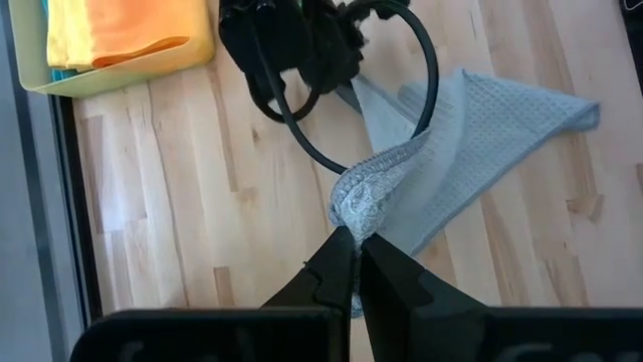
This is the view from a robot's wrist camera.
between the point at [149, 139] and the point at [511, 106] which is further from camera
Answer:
point at [149, 139]
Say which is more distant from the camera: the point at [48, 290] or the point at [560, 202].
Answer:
point at [48, 290]
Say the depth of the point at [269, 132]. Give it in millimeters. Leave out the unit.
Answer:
430
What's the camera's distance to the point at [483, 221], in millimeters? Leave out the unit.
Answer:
381
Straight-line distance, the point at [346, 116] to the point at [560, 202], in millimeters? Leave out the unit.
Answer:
267
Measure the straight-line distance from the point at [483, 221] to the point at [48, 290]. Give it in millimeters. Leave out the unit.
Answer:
614
